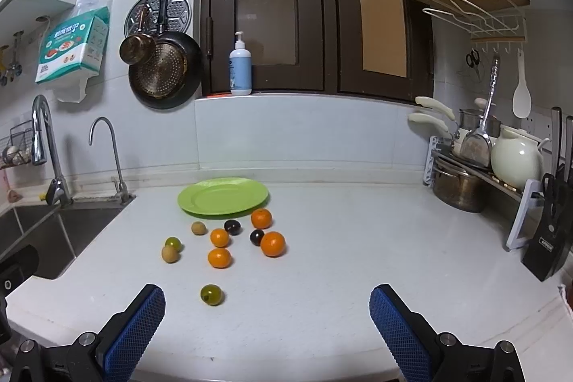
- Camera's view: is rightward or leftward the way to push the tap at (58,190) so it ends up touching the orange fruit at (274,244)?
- Rightward.
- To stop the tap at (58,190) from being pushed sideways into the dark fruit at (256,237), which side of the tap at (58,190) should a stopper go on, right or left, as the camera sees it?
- Right.
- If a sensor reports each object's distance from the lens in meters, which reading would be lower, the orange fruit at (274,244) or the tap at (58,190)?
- The orange fruit.
